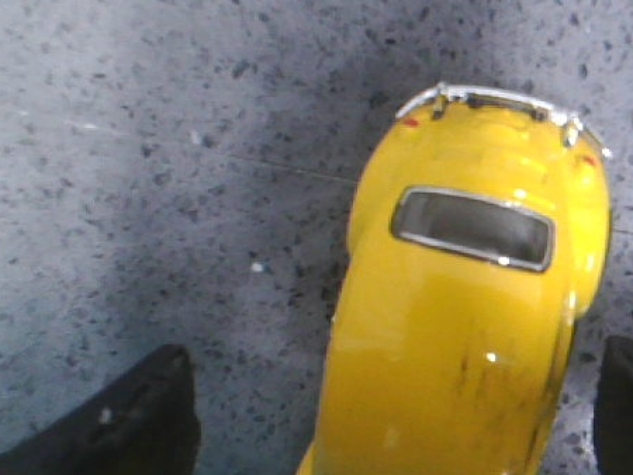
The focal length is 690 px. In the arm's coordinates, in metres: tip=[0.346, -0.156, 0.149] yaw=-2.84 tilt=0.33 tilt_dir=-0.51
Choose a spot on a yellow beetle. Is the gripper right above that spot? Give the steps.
Yellow beetle: at (450, 356)
Going straight down, the gripper lands at: (386, 424)
Gap right in the picture ≈ 0.011 m
Gap up in the picture ≈ 0.015 m
Picture right, in the arm's axes = (cos(yaw), sin(yaw)) = (cos(-2.84), sin(-2.84)) = (-0.955, -0.297)
Picture up, in the arm's axes = (-sin(yaw), cos(yaw)) = (0.297, -0.955)
Move = gap right * picture right + gap up * picture up = 0.011 * (-0.955, -0.297) + 0.015 * (0.297, -0.955) = (-0.006, -0.018) m
New position = tip + move = (0.346, -0.156) + (-0.006, -0.018) = (0.340, -0.174) m
Distance to move = sqrt((-0.006)^2 + (-0.018)^2) = 0.019 m
Lined up (within 0.02 m)? 0.019 < 0.02, so yes
